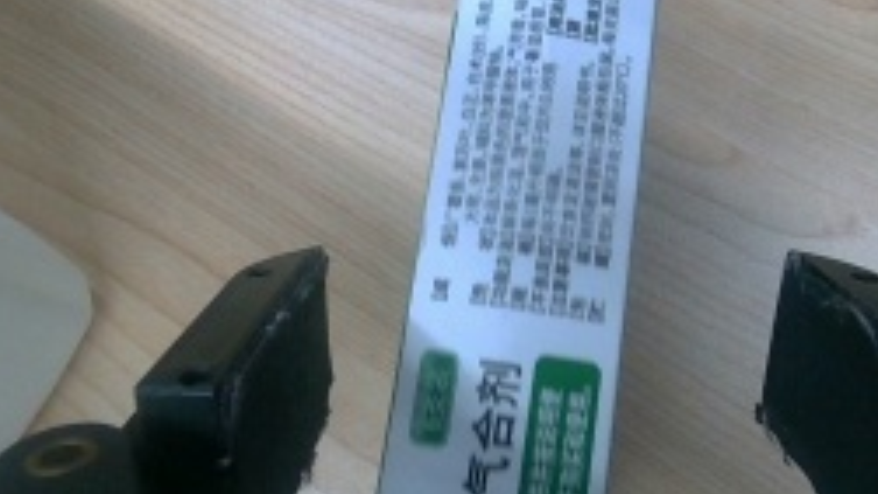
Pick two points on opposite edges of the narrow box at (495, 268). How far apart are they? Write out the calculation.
Actual span ≈ 2.6 cm
Endpoints: (418, 260), (627, 282)
Apparent span = √((627 - 418)² + (282 - 260)²) = 210 px
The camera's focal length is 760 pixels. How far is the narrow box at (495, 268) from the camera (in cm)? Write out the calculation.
Depth = focal length × actual span / apparent span = 760 × 2.6 / 210 = 9.4 cm
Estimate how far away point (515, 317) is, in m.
0.09
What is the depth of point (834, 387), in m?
0.09
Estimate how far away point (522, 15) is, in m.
0.10
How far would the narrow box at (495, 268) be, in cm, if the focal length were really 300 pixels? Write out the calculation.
Depth = focal length × actual span / apparent span = 300 × 2.6 / 210 = 3.7 cm
